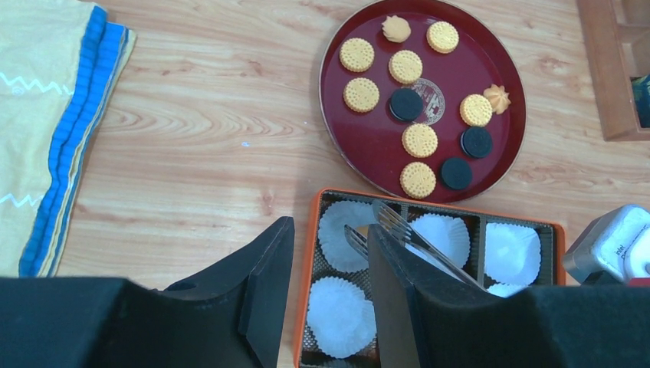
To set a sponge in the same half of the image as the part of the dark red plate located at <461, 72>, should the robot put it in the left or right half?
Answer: right
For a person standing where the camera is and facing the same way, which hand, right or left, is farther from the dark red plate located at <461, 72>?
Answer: left
